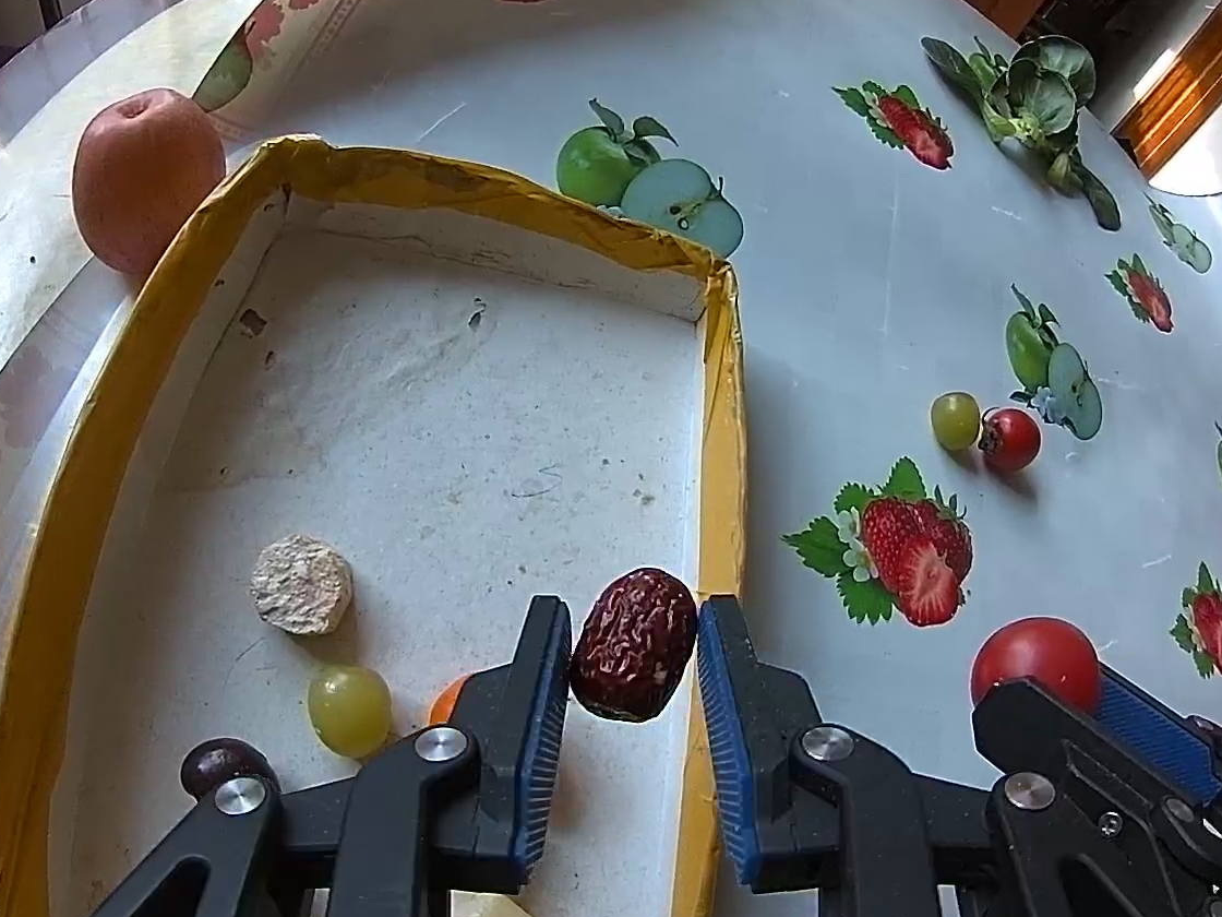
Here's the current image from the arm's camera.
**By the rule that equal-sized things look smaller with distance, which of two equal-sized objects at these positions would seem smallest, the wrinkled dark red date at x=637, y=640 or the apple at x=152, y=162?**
the apple

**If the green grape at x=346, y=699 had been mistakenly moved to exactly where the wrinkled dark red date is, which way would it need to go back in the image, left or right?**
left

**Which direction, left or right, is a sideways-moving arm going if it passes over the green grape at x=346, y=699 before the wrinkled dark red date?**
right

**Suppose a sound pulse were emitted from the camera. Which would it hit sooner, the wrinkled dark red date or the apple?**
the wrinkled dark red date

